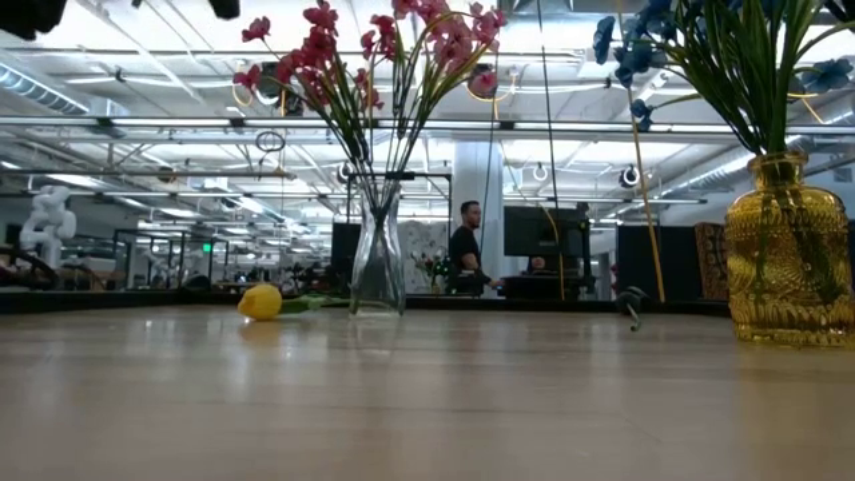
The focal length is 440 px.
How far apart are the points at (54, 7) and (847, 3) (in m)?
0.66
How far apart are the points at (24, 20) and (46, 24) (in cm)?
2.0
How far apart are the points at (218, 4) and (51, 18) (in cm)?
14.2
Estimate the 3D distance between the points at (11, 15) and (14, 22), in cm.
0.6
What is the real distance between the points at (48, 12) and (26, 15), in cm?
2.1
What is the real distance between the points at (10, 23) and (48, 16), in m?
0.03
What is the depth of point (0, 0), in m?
0.34
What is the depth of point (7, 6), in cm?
34.1
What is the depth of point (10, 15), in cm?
34.6
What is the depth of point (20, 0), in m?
0.34
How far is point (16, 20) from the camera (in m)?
0.35
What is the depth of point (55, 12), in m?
0.37
